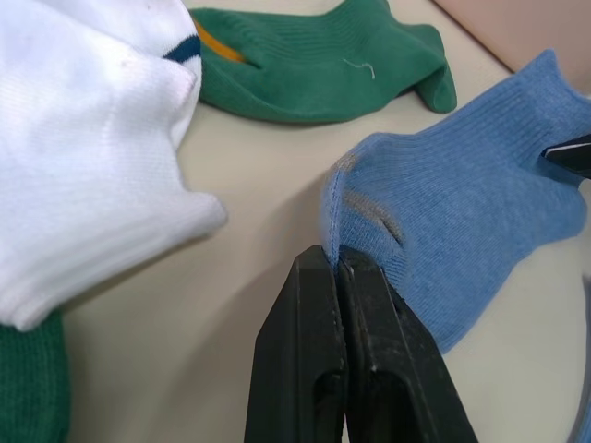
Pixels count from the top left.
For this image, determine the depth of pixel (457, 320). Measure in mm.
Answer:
124mm
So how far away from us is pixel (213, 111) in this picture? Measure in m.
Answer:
0.149m
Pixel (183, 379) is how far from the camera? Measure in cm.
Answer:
9.4cm
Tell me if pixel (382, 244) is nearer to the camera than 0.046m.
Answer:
nope
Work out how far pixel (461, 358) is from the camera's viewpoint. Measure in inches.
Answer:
4.8in
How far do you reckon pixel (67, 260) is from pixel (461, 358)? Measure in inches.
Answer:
4.8in
